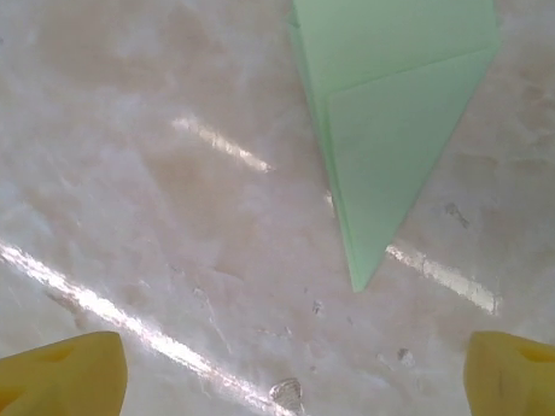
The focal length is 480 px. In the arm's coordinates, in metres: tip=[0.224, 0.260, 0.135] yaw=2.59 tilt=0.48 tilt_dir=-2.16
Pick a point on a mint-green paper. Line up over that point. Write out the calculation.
Mint-green paper: pixel (393, 24)
Where the gripper would land: (289, 258)
Gap right in the image ≈ 0.050 m
Gap up in the image ≈ 0.110 m
Image right, in the arm's axes = (cos(yaw), sin(yaw)) = (cos(2.59), sin(2.59)) = (-0.852, 0.524)
Image up, in the arm's axes = (-sin(yaw), cos(yaw)) = (-0.524, -0.852)
Move = gap right × image right + gap up × image up = 0.050 × (-0.852, 0.524) + 0.110 × (-0.524, -0.852) = (-0.100, -0.068) m
Goal = tip + move = (0.224, 0.260) + (-0.100, -0.068) = (0.124, 0.192) m
Distance to move = √((-0.100)² + (-0.068)²) = 0.121 m
Already lined up (within 0.02 m)? 0.121 ≥ 0.02, so no
